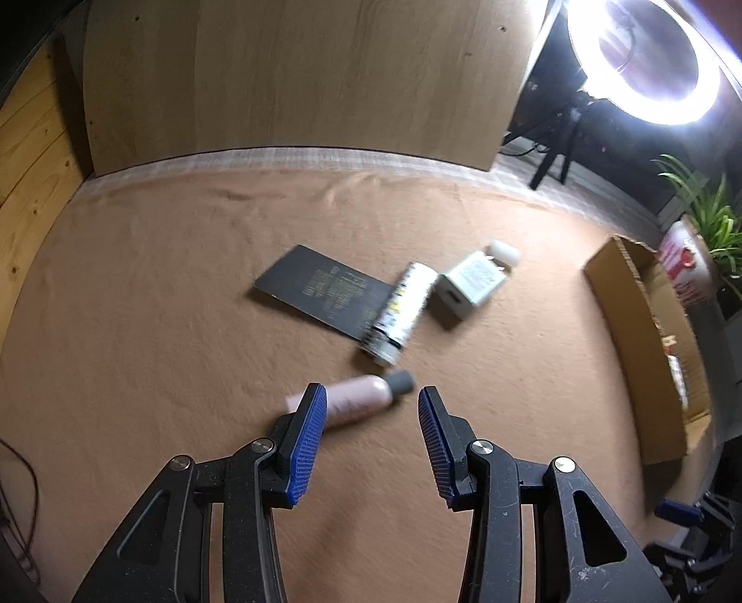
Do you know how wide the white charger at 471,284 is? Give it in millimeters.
~34 mm
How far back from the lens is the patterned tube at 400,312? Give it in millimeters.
~181 mm
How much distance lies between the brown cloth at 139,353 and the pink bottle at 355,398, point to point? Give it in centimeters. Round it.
~15 cm
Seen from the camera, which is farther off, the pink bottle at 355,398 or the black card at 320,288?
the black card
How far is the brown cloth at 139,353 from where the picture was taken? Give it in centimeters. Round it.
~14 cm
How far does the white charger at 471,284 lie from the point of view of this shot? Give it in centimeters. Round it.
~19 cm
